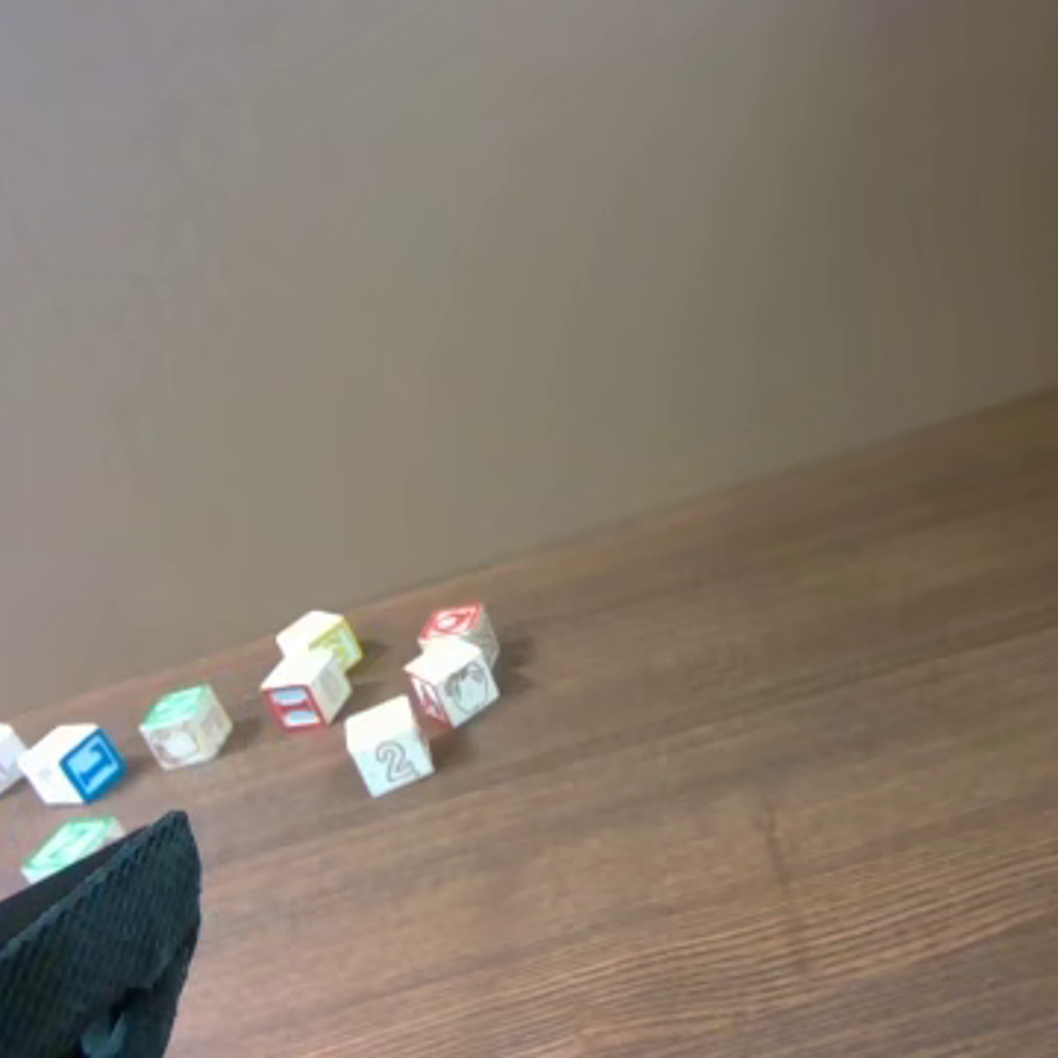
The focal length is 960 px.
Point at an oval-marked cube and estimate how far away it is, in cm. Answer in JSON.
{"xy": [69, 765], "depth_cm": 49.4}
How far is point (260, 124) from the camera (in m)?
0.509
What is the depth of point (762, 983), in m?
0.297
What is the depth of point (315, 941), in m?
0.365
